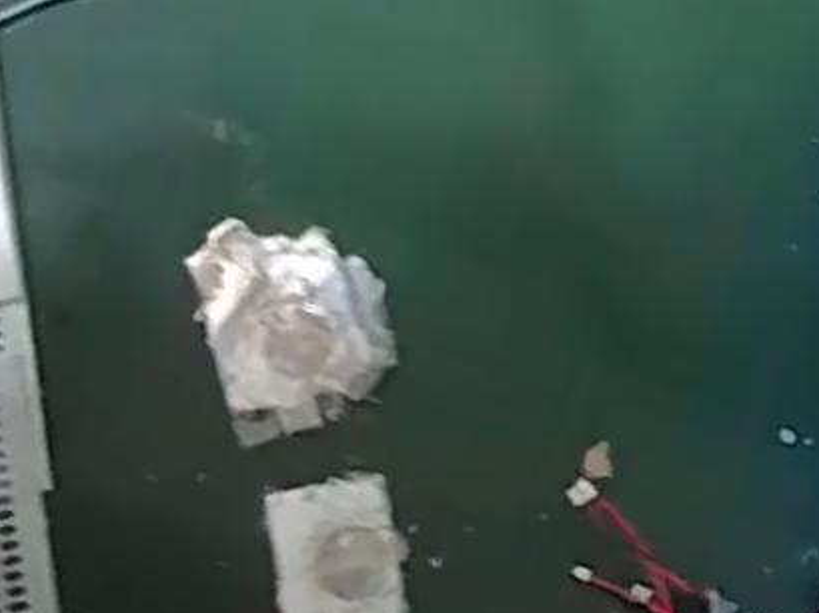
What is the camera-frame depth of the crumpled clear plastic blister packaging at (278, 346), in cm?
38.6
